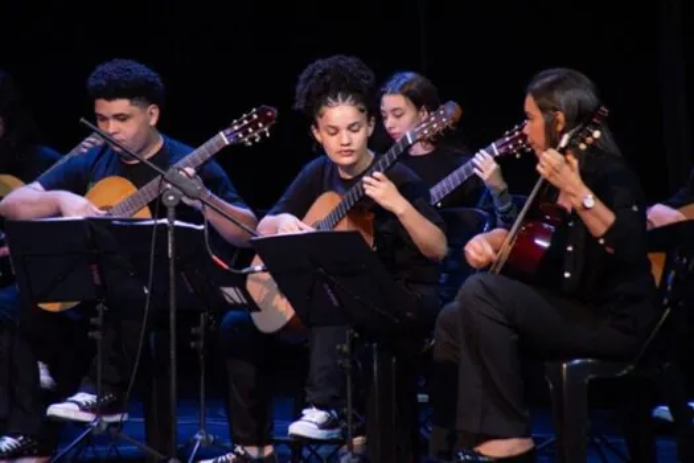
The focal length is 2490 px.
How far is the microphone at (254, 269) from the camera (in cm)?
917.2
